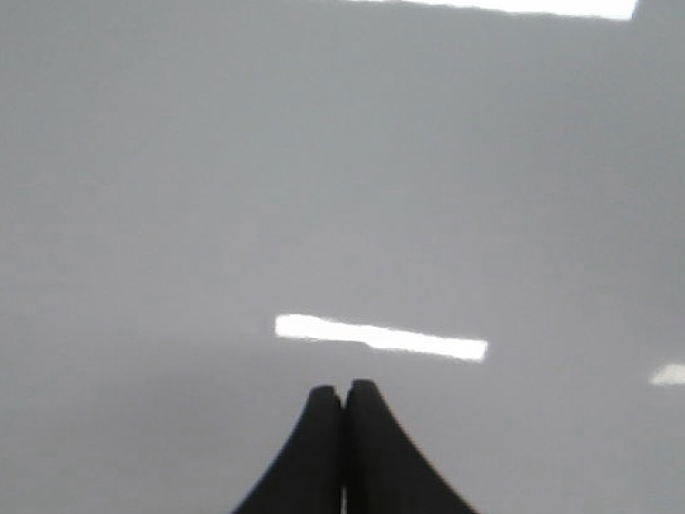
Prompt: Distance of the spot at column 224, row 395 from camera < 39 cm? (Y/N)
Response: Y.

Prompt: what is distance between the spot at column 533, row 442 and the board near column 127, row 162
Response: 16.1 cm

Prompt: Estimate the distance from the camera to the spot at column 648, row 43.
Response: The spot at column 648, row 43 sits about 20.1 cm away.

Prompt: Which one is closer to the lens, the board near column 127, row 162 or the spot at column 314, row 446, in this image?
Response: The spot at column 314, row 446, I think.

